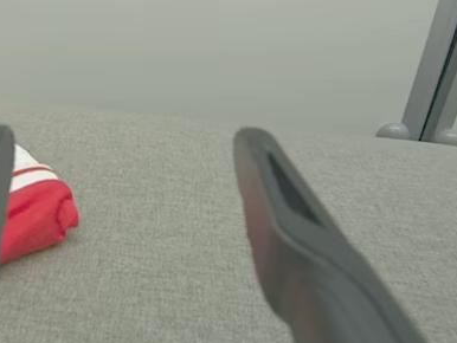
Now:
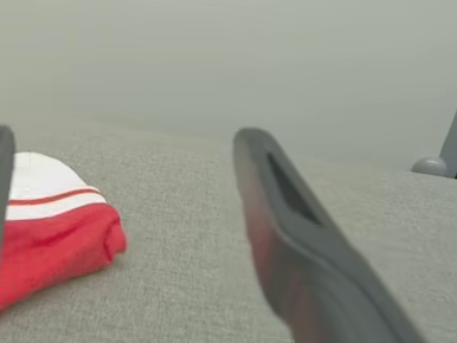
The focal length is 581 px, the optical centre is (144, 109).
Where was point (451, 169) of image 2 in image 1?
[414, 133]
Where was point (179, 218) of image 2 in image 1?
[135, 191]
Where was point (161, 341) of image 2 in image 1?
[114, 310]
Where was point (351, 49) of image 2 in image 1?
[310, 20]
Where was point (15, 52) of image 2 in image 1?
out of view
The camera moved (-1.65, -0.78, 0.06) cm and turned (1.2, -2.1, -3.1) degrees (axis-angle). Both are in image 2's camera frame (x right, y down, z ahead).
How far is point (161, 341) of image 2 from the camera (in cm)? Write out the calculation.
In image 1: (114, 310)
Lens distortion: small
With the camera's turn undone = (114, 310) rotated by (-1.2, 2.1, 3.1) degrees = (124, 322)
Parallax in x = 124 - 161 = -37 px
Pixels from centre = 124 - 144 = -20 px
Depth = (focal length × move right - pixels from centre × move ahead) / parallax = (581 × (-1.65) - (-20) × 0.06) / (-37) = (-958.65 - (-1.2)) / (-37) = -957.45 / (-37) = 25.9 cm
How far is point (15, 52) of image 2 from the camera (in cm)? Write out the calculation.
In image 1: out of view, so can't triangulate
Depth by eye ≈ 75.6 cm
